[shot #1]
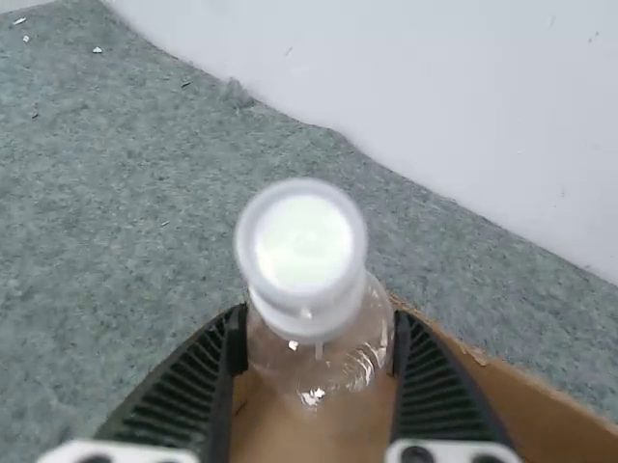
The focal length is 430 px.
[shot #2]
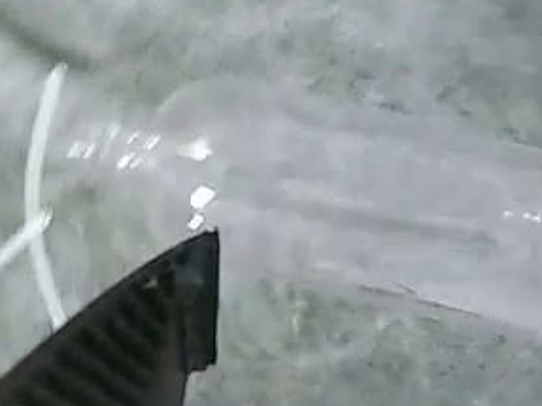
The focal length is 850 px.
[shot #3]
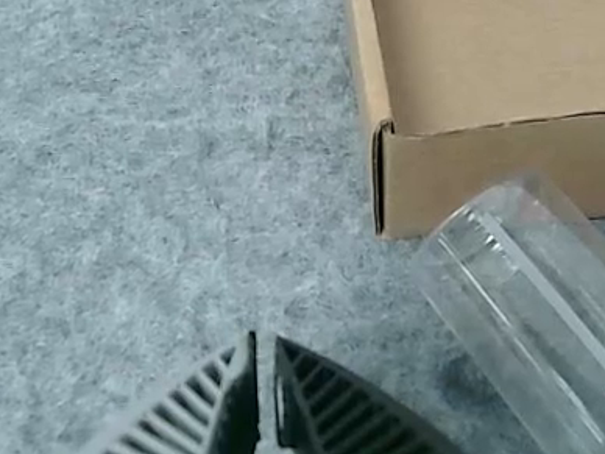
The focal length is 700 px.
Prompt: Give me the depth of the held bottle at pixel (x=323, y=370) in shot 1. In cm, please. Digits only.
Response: 12.0

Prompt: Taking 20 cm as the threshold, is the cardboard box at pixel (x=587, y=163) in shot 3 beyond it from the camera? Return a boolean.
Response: false

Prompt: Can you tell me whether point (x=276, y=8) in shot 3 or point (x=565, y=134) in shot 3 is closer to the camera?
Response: point (x=565, y=134) in shot 3

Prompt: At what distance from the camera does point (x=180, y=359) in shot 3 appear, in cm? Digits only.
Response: 19.2

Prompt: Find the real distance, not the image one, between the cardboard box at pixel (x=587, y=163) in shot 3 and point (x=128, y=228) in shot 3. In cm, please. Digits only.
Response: 13.2

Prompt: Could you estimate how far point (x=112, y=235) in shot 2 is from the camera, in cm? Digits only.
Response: 21.2

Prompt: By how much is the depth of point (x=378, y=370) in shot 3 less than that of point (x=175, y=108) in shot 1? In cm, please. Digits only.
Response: 18.3

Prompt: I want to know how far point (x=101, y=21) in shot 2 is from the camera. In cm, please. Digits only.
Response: 19.5

